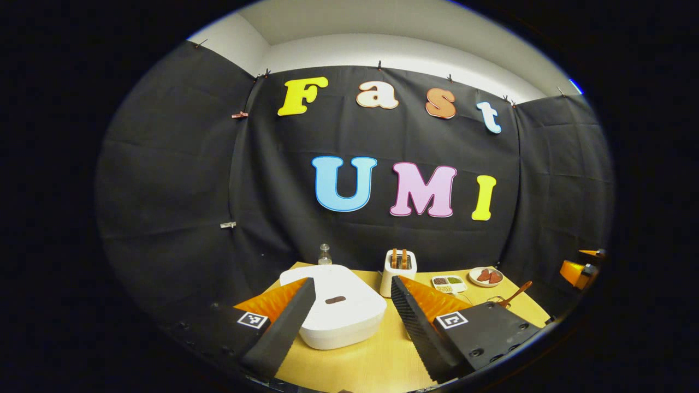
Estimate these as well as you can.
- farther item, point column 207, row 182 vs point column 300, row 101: point column 300, row 101
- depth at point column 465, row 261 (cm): 82.0
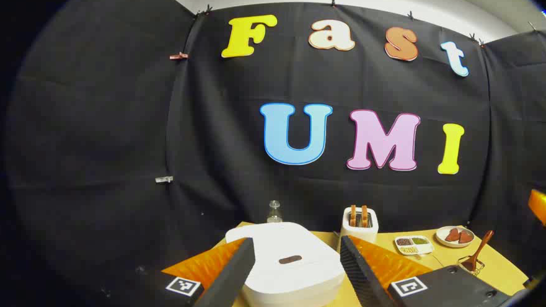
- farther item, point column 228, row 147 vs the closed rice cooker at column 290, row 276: point column 228, row 147
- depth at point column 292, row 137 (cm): 88.2
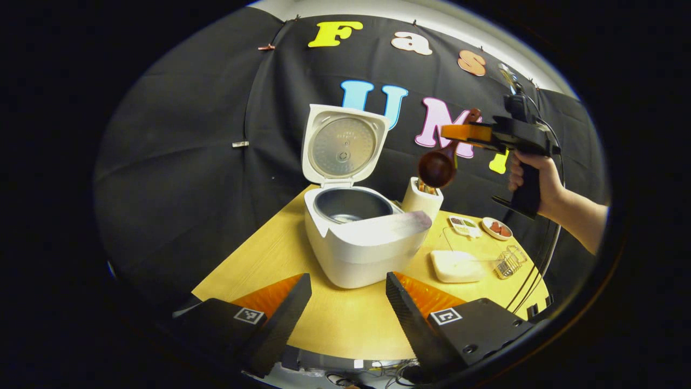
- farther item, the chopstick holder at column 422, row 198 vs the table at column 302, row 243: chopstick holder
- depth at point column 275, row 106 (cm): 73.0
